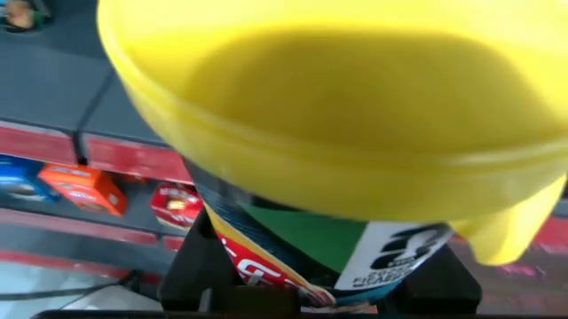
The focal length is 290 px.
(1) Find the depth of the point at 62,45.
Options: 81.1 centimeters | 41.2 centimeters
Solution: 41.2 centimeters
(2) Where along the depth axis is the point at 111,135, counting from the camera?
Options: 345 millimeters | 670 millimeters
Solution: 345 millimeters
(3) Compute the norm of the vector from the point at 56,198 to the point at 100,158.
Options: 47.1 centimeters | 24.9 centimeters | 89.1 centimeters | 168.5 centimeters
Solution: 47.1 centimeters
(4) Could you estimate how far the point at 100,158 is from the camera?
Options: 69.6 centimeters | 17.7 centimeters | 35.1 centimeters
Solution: 35.1 centimeters
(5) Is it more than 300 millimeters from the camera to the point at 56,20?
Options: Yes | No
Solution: Yes
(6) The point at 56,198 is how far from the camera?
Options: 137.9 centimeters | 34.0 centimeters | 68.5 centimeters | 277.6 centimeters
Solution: 68.5 centimeters
